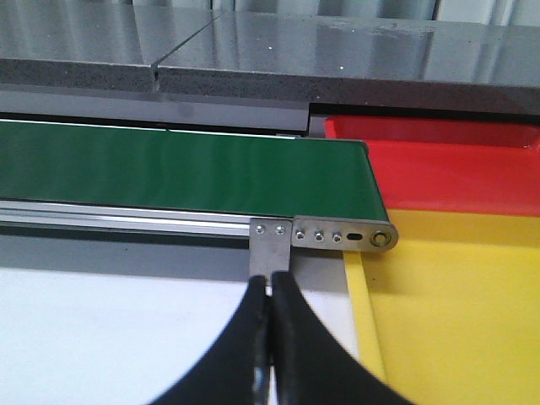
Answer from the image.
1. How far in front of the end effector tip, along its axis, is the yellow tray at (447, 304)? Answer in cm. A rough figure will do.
19 centimeters.
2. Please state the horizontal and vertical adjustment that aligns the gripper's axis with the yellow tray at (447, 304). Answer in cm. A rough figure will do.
Right 14 centimeters, then down 13 centimeters.
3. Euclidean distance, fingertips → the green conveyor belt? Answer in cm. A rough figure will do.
27 centimeters.
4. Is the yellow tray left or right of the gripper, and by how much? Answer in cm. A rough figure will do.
Right 14 centimeters.
